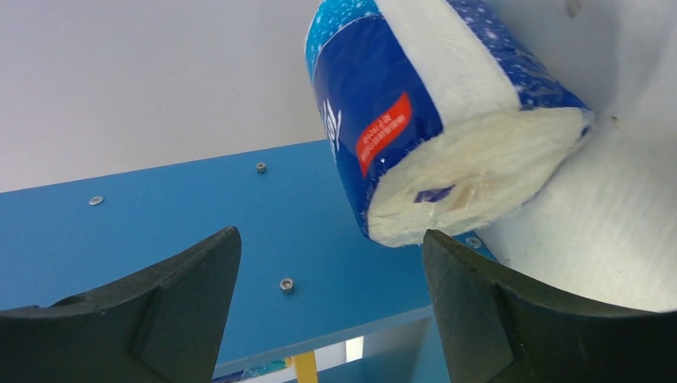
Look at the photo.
Between the blue-wrapped roll seen at (420,117) and the spot at (655,123), what's the distance? [mm] Answer in JSON. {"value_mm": 88}
Between the spot at (514,257) and the spot at (130,294), what's the distance? [mm] Answer in JSON. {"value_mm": 210}
Between the spot at (205,298) and the spot at (628,205), what's the distance? [mm] Answer in JSON. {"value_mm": 166}
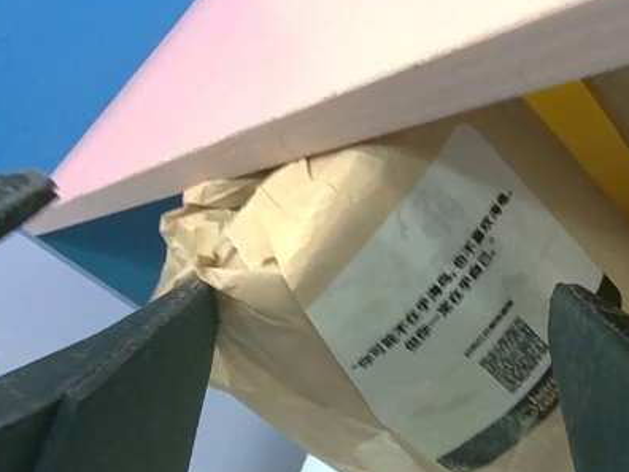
Between the spot at (426,339) and the roll seen at (410,323), what's the distance? [mm] Answer in JSON. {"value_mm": 6}
Between the spot at (517,364) and the spot at (580,420), what's the distance? [mm] Answer in JSON. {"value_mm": 35}
Between the spot at (273,348) and the spot at (509,426), what's the distance? [mm] Answer in JSON. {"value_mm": 61}
